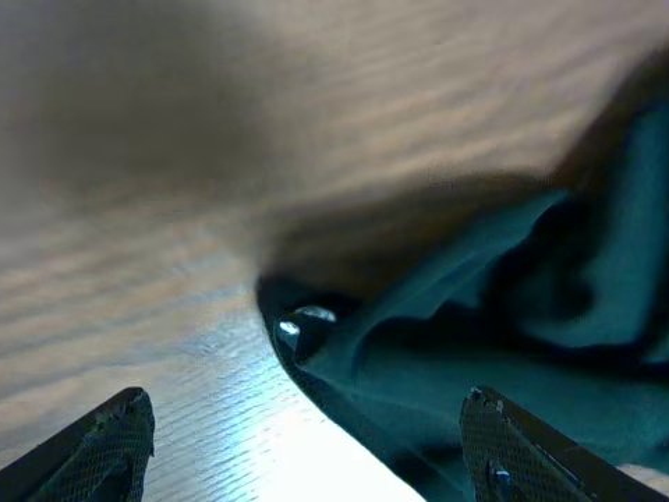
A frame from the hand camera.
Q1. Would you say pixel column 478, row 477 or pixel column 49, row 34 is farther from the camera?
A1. Pixel column 49, row 34.

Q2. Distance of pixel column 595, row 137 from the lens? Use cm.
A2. 23.5 cm.

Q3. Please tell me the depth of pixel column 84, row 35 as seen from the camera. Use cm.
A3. 17.6 cm.

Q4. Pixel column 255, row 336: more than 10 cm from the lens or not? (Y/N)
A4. Y.

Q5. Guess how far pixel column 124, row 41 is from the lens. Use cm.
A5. 17.9 cm.

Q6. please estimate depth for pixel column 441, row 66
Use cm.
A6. 21.4 cm.

